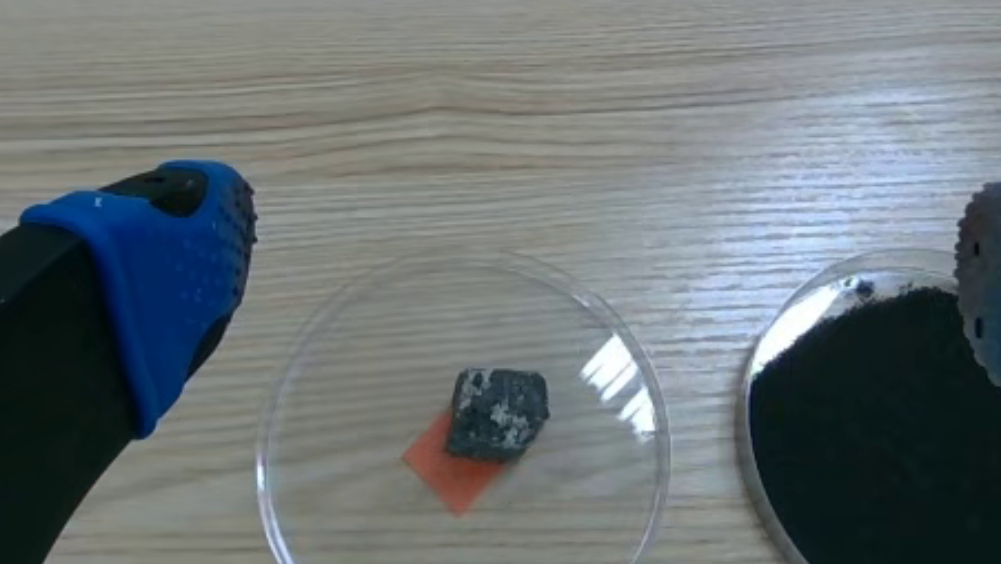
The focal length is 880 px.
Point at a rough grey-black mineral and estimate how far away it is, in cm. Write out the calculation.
Location: (496, 405)
Opposite edges: (450, 409), (545, 421)
Apparent size = √((545 − 450)² + (421 − 409)²) = 96 px
Physical size ≈ 2.1 cm
Depth = focal length × physical size ÷ apparent size = 880 × 2.1 ÷ 96 = 19.2 cm
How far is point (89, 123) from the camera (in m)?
0.240
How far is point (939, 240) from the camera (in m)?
0.221
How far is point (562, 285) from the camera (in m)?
0.216
